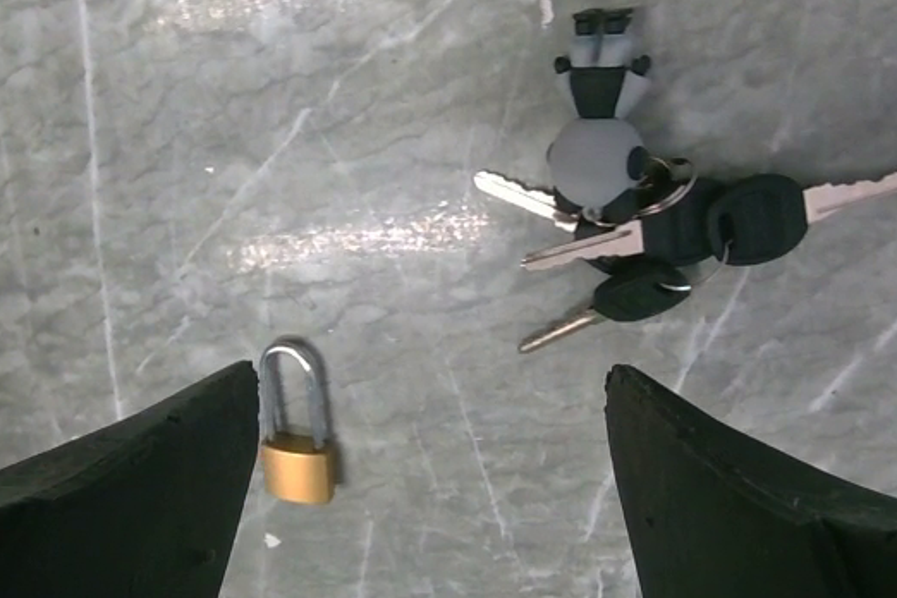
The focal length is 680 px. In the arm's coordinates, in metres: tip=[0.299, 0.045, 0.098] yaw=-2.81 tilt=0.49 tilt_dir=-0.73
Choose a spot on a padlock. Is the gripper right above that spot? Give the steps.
Padlock: pixel (299, 463)
Spot straight below the gripper: (509, 235)
Offset right in the image ≈ -0.082 m
Offset up in the image ≈ -0.103 m
Image right, in the arm's axes = (cos(yaw), sin(yaw)) = (cos(-2.81), sin(-2.81)) = (-0.946, -0.326)
Image up, in the arm's axes = (-sin(yaw), cos(yaw)) = (0.326, -0.946)
Move = offset right × image right + offset up × image up = -0.082 × (-0.946, -0.326) + (-0.103) × (0.326, -0.946) = (0.044, 0.124) m
New position = tip + move = (0.299, 0.045) + (0.044, 0.124) = (0.343, 0.169) m
Length of the move = √(0.044² + 0.124²) = 0.132 m
Lined up (within 0.02 m)? 0.132 ≥ 0.02, so no
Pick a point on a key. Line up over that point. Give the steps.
Key: pixel (652, 287)
Spot straight below the gripper: (509, 235)
Offset right in the image ≈ 0.047 m
Offset up in the image ≈ -0.008 m
Image right, in the arm's axes = (cos(yaw), sin(yaw)) = (cos(-2.81), sin(-2.81)) = (-0.946, -0.326)
Image up, in the arm's axes = (-sin(yaw), cos(yaw)) = (0.326, -0.946)
Move = offset right × image right + offset up × image up = 0.047 × (-0.946, -0.326) + (-0.008) × (0.326, -0.946) = (-0.047, -0.008) m
New position = tip + move = (0.299, 0.045) + (-0.047, -0.008) = (0.252, 0.037) m
Length of the move = √((-0.047)² + (-0.008)²) = 0.048 m
Lined up to begin with (within 0.02 m)? 0.048 ≥ 0.02, so no
